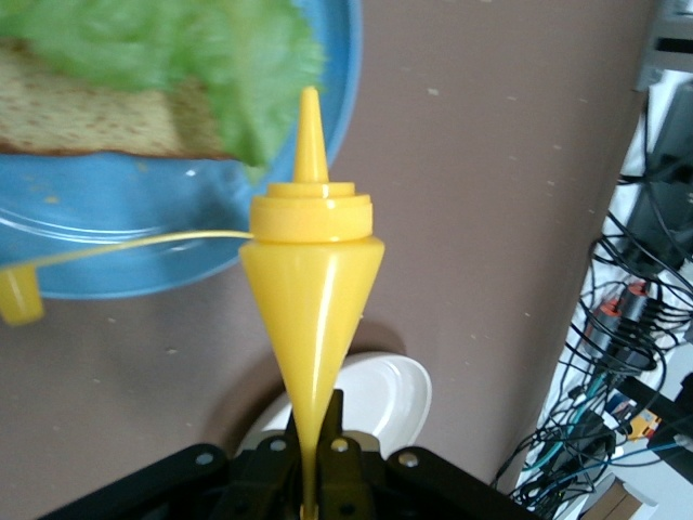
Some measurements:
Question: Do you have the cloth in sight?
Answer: no

Question: Point to a plate. If something is missing from the image, reply 'not visible'.
Answer: [162, 243]

